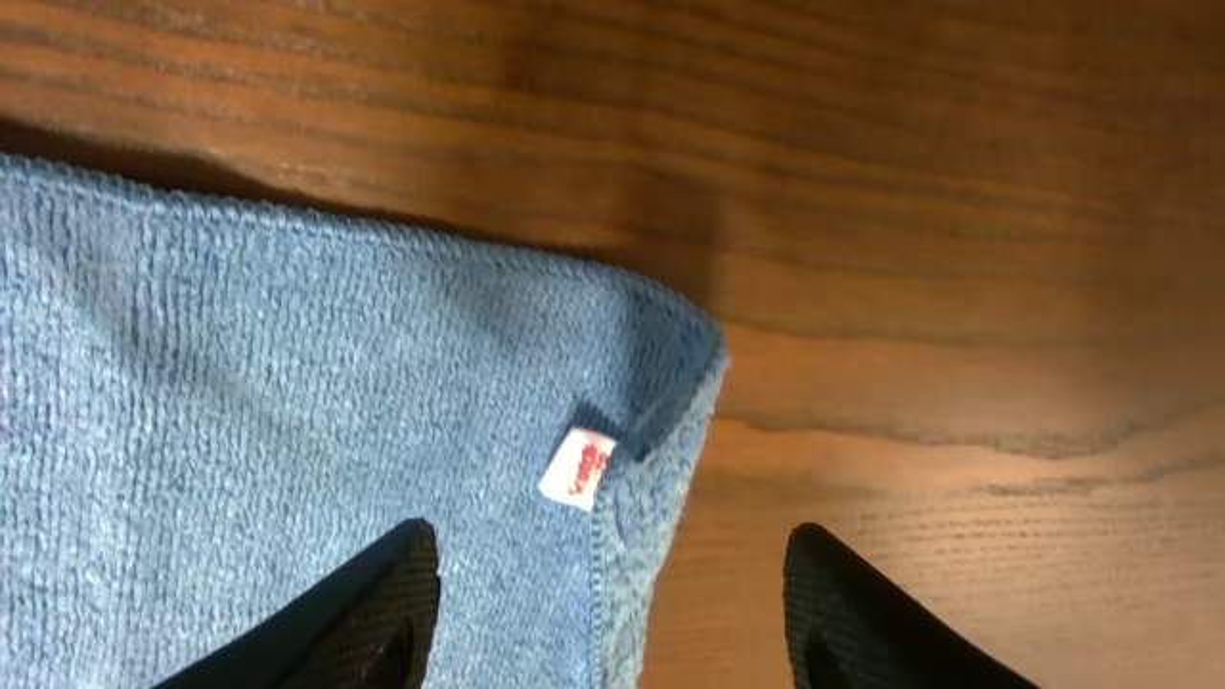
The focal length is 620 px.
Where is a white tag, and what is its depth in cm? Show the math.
Position in the image: (579, 466)
Endpoints: (552, 457), (602, 476)
Size in the image = √((602 - 552)² + (476 - 457)²) = 53 px
Physical size ≈ 1.3 cm
Distance = focal length × physical size / size in the image = 620 × 1.3 / 53 = 15.2 cm
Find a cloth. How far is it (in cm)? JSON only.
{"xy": [289, 345], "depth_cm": 12.2}
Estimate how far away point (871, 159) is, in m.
0.136
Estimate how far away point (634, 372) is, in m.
0.139
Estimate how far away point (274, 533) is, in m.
0.135
